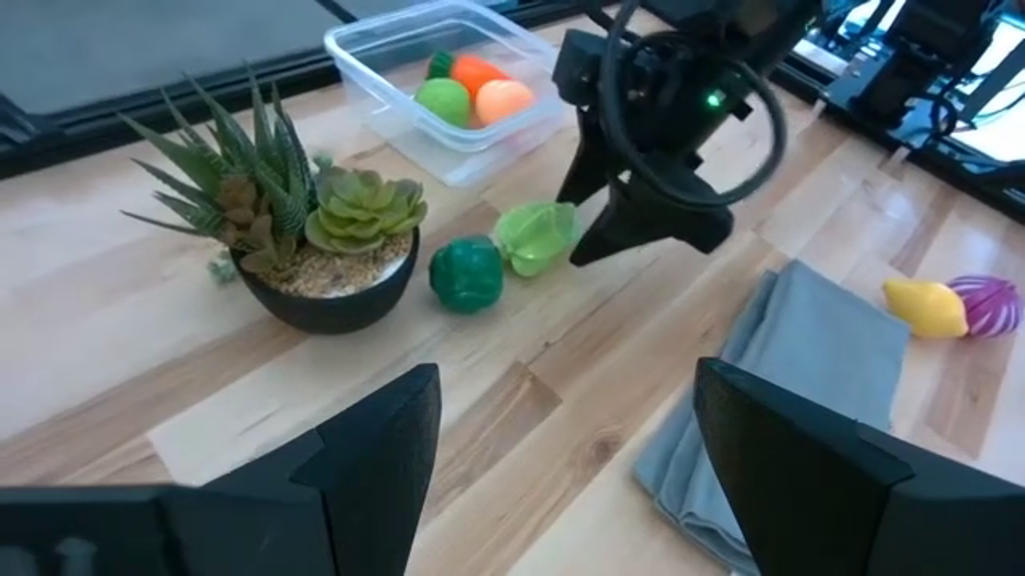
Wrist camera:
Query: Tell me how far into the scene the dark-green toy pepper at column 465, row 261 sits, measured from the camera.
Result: ~322 millimetres
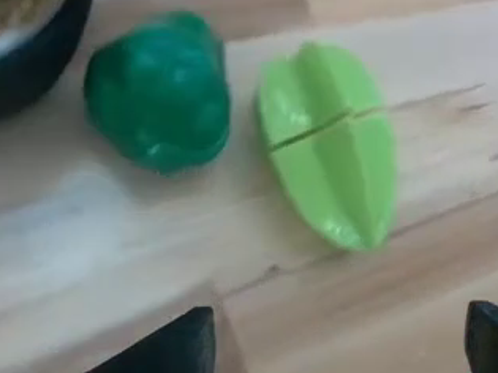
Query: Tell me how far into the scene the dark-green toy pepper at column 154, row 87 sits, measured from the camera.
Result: ~157 millimetres
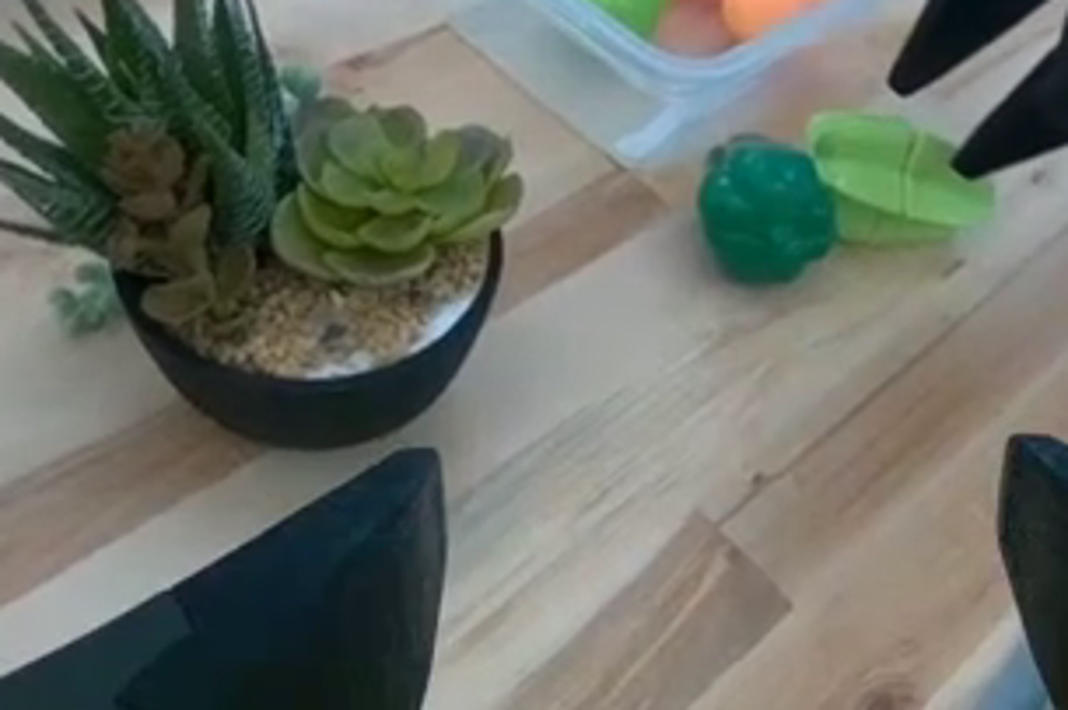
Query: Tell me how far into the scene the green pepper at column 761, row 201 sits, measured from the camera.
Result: ~382 millimetres
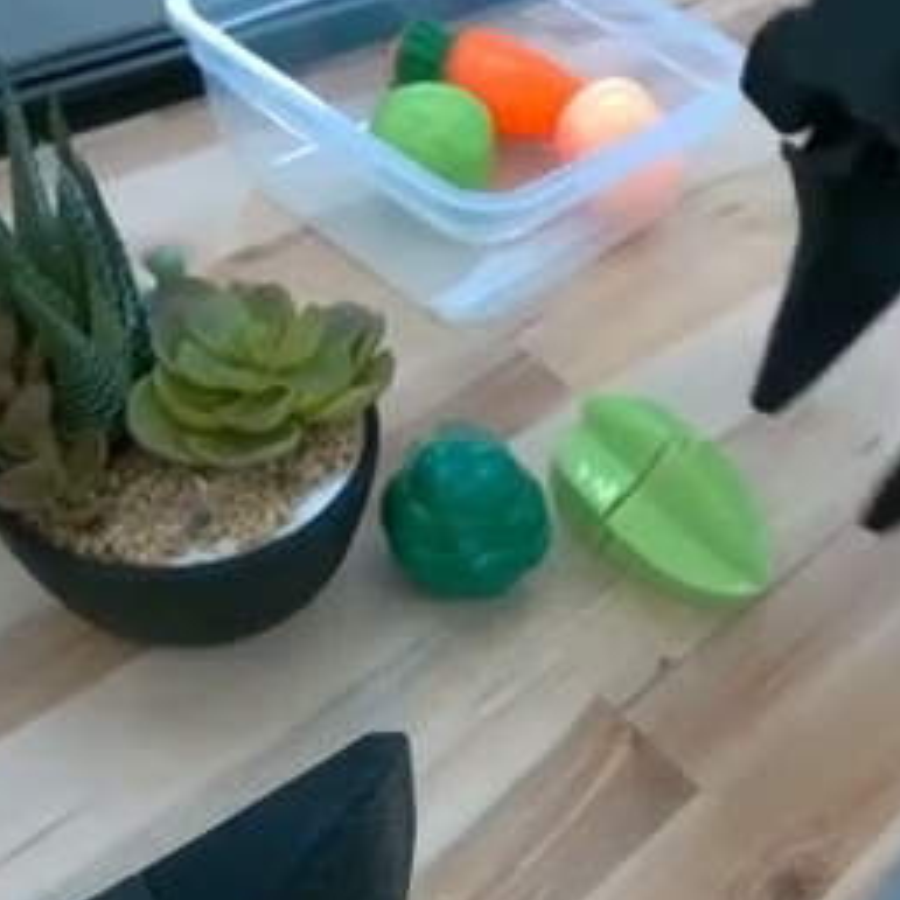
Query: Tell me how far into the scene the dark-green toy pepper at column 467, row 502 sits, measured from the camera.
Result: ~318 millimetres
